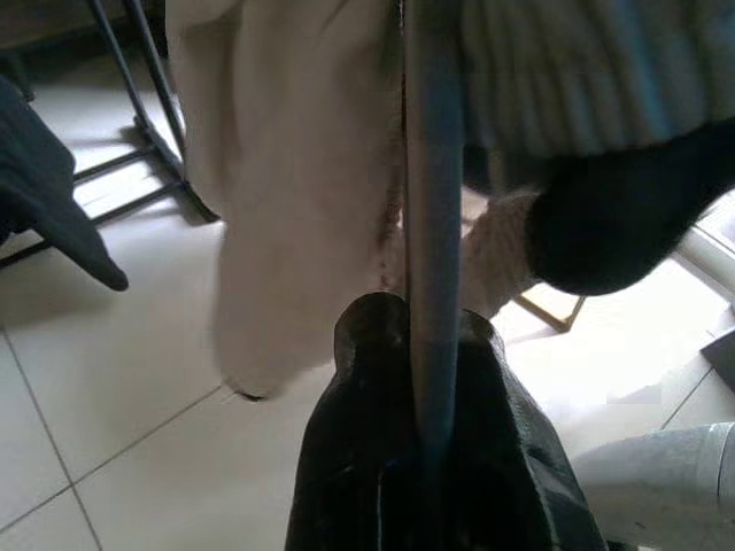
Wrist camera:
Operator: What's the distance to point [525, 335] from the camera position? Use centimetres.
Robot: about 100.0 centimetres
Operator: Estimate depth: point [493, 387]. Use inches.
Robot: about 2.6 inches
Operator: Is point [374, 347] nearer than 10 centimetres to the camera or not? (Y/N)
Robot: Y
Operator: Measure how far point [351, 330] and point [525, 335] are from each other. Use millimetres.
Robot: about 988 millimetres
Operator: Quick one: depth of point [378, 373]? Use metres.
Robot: about 0.068 metres
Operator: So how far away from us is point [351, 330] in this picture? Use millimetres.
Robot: about 81 millimetres
